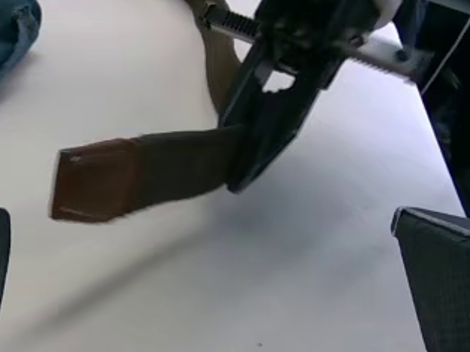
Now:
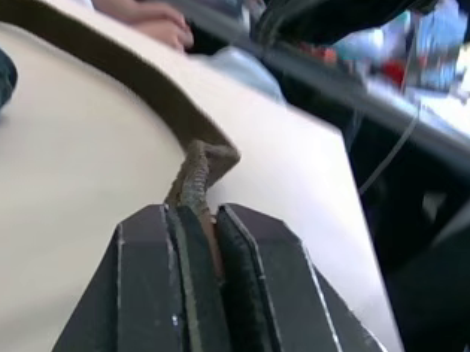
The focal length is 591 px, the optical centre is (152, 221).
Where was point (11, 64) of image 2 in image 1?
[32, 0]
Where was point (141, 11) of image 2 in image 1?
out of view
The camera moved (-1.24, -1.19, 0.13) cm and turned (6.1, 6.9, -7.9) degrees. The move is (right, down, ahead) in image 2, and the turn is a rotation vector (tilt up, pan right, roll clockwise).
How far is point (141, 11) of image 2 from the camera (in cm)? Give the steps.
Match in image 1: out of view, so can't triangulate
Estimated depth ≈ 97.7 cm
